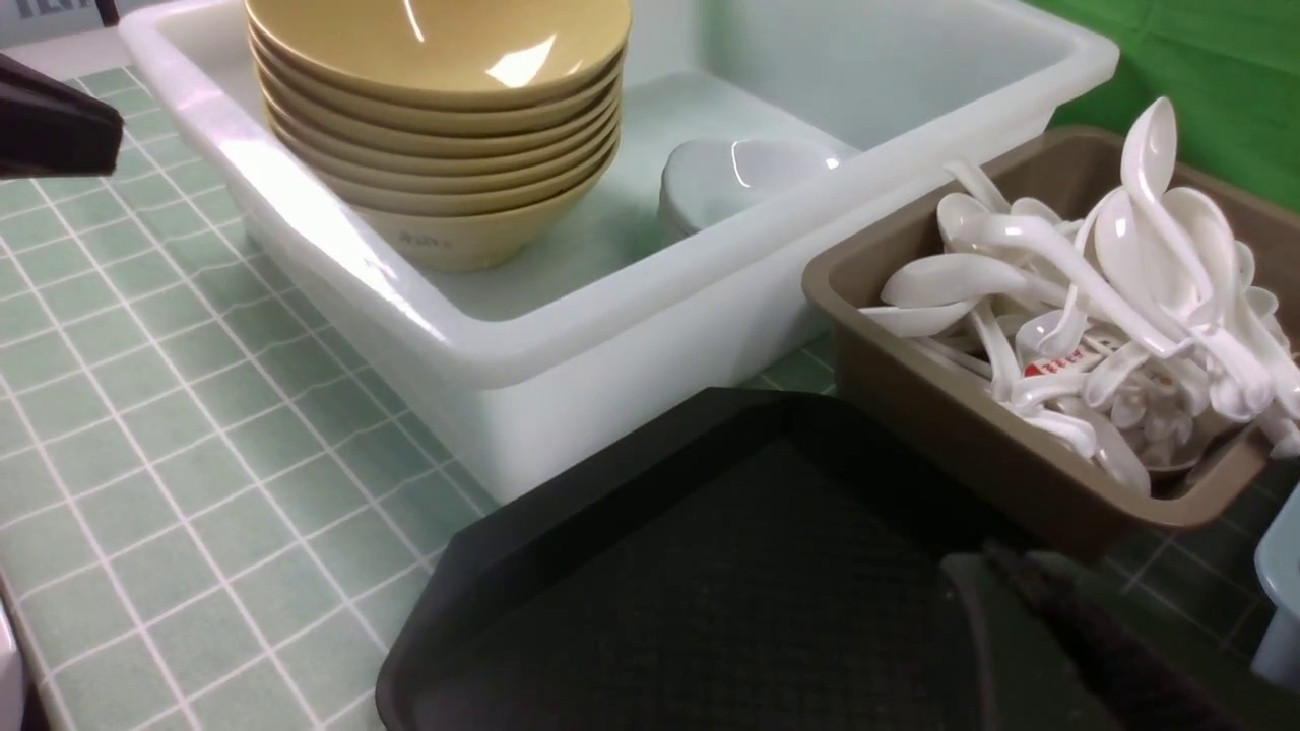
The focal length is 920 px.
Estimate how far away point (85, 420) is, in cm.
51.9
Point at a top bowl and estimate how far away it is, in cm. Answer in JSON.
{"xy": [444, 54], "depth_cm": 56.7}
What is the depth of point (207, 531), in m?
0.47
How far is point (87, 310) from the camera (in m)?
0.59
